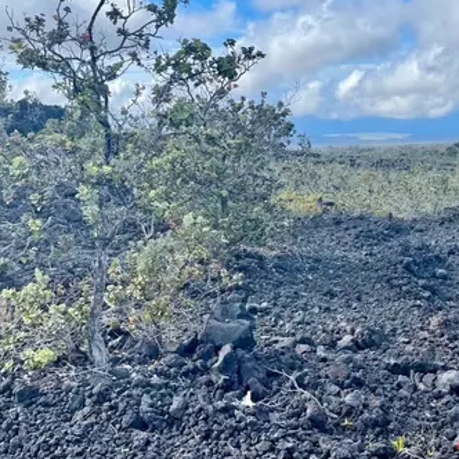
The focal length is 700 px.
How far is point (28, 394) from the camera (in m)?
4.828
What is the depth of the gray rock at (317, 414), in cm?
450.8
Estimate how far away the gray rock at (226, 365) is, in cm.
509.8
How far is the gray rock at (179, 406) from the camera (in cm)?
457.4
